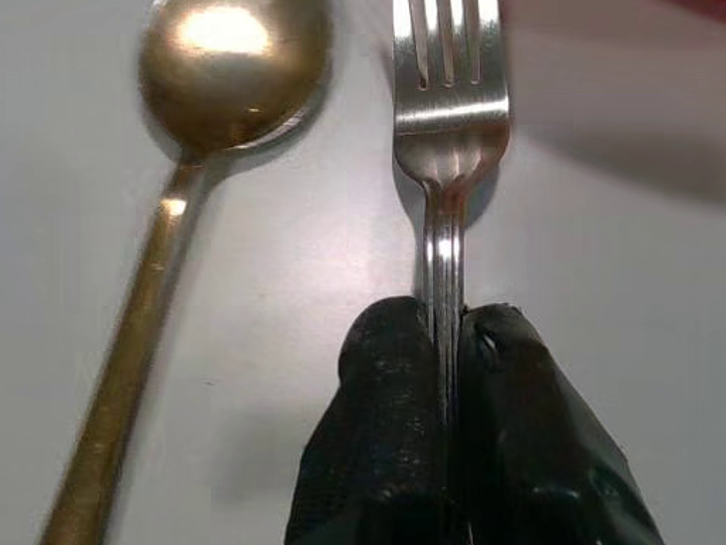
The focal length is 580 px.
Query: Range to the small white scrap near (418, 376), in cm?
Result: I can't spot any small white scrap.
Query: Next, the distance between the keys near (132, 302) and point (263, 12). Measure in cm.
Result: I can't find the keys in this picture.
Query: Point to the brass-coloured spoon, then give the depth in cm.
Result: (181, 184), 12.0 centimeters
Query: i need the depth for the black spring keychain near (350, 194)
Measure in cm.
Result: I don't see the black spring keychain anywhere in the frame.
